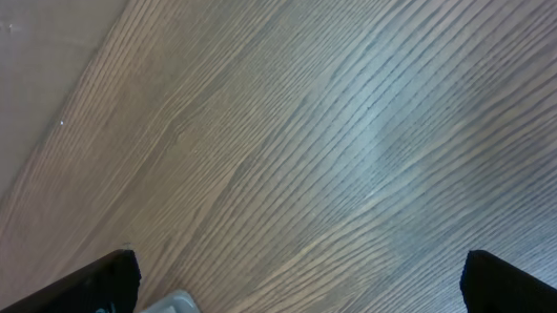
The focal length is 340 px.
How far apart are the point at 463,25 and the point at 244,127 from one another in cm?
24.3

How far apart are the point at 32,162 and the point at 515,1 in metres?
0.67

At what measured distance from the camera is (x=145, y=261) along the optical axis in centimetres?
48.4

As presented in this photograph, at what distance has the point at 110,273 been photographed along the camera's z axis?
0.283ft

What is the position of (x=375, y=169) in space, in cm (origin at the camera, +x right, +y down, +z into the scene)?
(9.8, 1.3, 34.0)

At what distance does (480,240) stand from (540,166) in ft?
0.28

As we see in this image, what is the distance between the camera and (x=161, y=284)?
1.570 feet

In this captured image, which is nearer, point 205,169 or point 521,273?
point 521,273

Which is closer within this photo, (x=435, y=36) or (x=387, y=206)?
(x=435, y=36)

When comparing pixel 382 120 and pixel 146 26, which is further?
pixel 146 26

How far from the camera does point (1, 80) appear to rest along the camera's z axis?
415 millimetres

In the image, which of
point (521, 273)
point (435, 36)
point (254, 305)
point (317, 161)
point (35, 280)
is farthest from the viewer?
point (35, 280)

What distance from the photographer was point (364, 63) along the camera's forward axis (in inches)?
12.98

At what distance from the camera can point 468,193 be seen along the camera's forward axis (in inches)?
12.16

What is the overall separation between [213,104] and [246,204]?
0.406 feet

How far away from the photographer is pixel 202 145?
1.378 ft

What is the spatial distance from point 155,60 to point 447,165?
35.8 centimetres

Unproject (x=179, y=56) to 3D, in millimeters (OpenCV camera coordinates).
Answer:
(-120, -122, 415)

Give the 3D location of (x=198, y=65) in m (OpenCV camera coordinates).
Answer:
(-0.095, -0.108, 0.406)

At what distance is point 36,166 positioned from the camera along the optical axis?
0.55 metres

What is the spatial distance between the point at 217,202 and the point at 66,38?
27.4 cm

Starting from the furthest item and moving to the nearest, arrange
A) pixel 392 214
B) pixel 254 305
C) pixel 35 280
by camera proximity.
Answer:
pixel 35 280 → pixel 254 305 → pixel 392 214

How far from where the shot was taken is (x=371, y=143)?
33.8 cm
